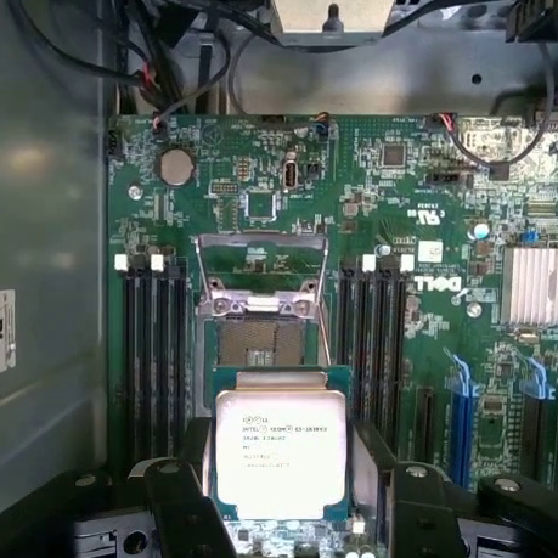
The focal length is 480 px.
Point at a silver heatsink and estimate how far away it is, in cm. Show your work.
Pixel: (547, 286)
Endpoints: (548, 325), (550, 249)
Size in pixels = √((550 − 548)² + (325 − 249)²) = 76 px
Real size ≈ 4.1 cm
Depth = focal length × real size / size in pixels = 480 × 4.1 / 76 = 25.9 cm
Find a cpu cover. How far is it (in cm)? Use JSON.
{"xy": [261, 277], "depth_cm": 27.6}
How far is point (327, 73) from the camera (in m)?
0.276
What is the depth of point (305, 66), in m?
0.277
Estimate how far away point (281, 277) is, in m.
0.275
